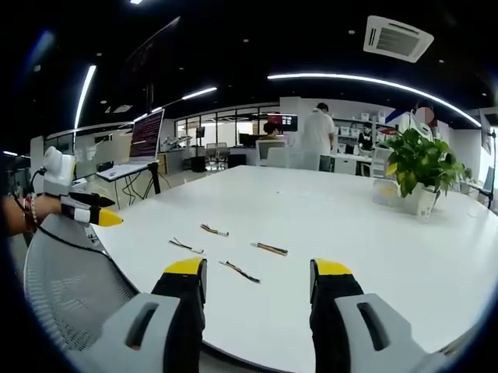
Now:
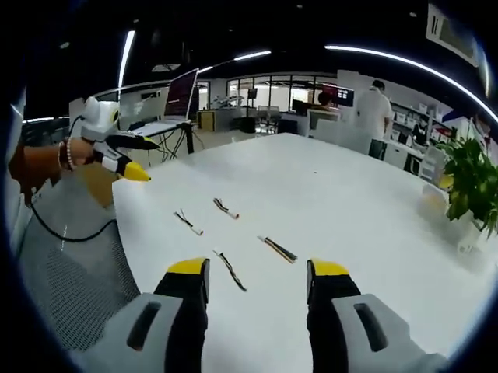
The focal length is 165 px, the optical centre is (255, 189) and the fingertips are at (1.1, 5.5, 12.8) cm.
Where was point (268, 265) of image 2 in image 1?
[268, 261]
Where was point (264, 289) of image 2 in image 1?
[272, 279]
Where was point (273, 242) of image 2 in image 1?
[265, 245]
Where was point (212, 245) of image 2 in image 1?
[216, 258]
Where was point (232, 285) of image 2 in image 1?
[244, 281]
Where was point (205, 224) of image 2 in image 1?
[202, 244]
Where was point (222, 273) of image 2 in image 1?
[232, 275]
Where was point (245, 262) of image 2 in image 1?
[250, 263]
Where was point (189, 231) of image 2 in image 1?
[190, 252]
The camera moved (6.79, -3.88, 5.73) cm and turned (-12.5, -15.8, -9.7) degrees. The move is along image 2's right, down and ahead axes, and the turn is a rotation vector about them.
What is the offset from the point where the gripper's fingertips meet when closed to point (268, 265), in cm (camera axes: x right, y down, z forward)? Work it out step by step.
Same point in image 1: (268, 261)
Lens distortion: small
Without the rotation = (268, 261) rotated by (12.5, 15.8, 9.7) degrees = (304, 229)
Disparity in x = 304 - 268 = 36 px
Pixels from centre = 304 - 255 = 49 px
Depth = (focal length * move right - pixels from centre * move ahead) / disparity = (165 * 6.79 - 49 * 5.73) / 36 = (1120.35 - 280.77) / 36 = 839.58 / 36 = 23.3 cm
Right of the camera: about 2.1 cm
Down from the camera: about 11.5 cm
Offset = (right, down, depth) - fingertips = (2.1, 11.5, 23.3) - (1.1, 5.5, 12.8) = (1.0, 6.0, 10.5) cm
If I closed now, would that point be between the fingertips? no
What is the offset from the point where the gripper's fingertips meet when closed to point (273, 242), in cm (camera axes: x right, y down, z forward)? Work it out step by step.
Same point in image 1: (265, 245)
Lens distortion: small
Without the rotation = (265, 245) rotated by (12.5, 15.8, 9.7) degrees = (304, 213)
Disparity in x = 304 - 273 = 31 px
Pixels from centre = 304 - 255 = 49 px
Depth = (focal length * move right - pixels from centre * move ahead) / disparity = (165 * 6.79 - 49 * 5.73) / 31 = (1120.35 - 280.77) / 31 = 839.58 / 31 = 27.1 cm
Right of the camera: about 3.1 cm
Down from the camera: about 9.0 cm
Offset = (right, down, depth) - fingertips = (3.1, 9.0, 27.1) - (1.1, 5.5, 12.8) = (2.0, 3.5, 14.3) cm
If I closed now, would that point be between the fingertips? no
